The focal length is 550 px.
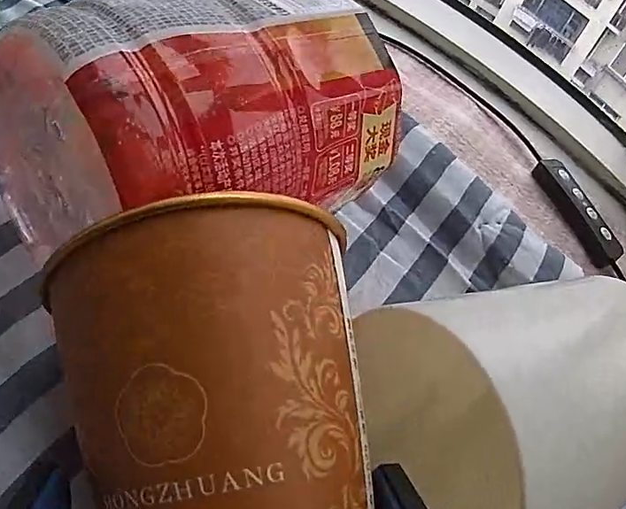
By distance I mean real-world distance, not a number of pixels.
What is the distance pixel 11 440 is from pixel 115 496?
50mm

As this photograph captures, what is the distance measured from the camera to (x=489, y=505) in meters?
0.090

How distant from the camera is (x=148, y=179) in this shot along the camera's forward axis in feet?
0.321

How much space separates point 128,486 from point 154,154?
0.061 metres

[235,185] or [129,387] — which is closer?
[129,387]

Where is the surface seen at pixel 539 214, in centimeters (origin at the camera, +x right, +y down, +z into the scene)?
(12.6, -2.5, 28.4)

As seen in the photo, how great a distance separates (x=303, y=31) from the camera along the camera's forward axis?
13.2 cm

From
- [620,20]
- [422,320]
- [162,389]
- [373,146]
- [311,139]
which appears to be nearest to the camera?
[162,389]

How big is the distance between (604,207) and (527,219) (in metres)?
0.084

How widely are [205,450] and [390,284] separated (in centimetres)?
11.8

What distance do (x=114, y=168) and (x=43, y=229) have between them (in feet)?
0.147

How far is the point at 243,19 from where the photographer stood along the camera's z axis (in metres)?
0.122

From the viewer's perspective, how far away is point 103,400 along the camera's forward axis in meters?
0.090

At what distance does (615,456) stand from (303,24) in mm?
127

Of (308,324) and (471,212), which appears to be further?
(471,212)

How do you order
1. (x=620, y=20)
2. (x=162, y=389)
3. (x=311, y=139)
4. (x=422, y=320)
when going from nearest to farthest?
(x=162, y=389) < (x=422, y=320) < (x=311, y=139) < (x=620, y=20)

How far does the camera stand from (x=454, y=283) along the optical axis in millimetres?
201

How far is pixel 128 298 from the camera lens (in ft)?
0.292

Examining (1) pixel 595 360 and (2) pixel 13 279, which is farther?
(2) pixel 13 279

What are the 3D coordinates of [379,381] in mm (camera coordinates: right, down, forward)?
(15, 27, 115)

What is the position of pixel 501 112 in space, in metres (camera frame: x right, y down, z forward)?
(0.124, -0.093, 0.333)

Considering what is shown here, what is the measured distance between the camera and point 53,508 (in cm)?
9.1

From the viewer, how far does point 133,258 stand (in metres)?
0.090
